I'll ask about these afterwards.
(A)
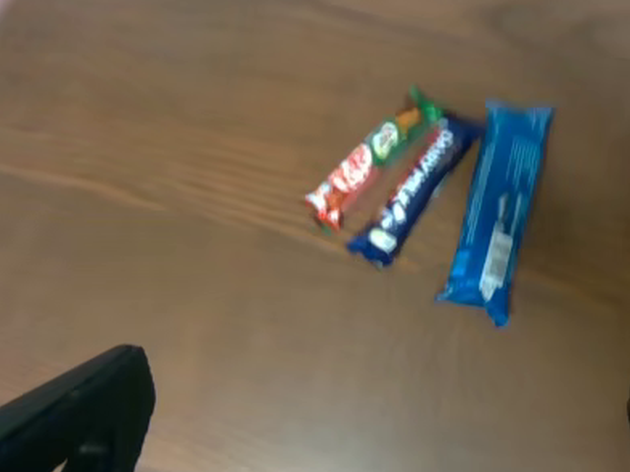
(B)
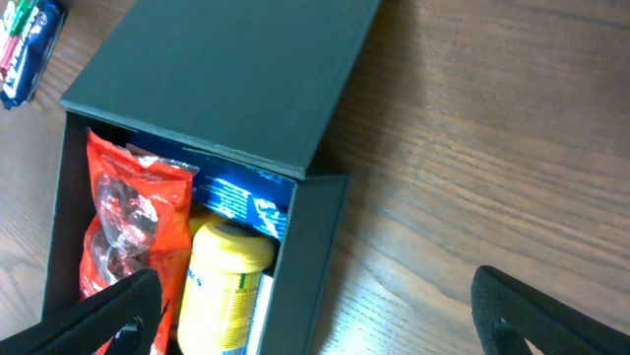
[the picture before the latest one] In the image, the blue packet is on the right.
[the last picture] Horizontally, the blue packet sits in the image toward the left.
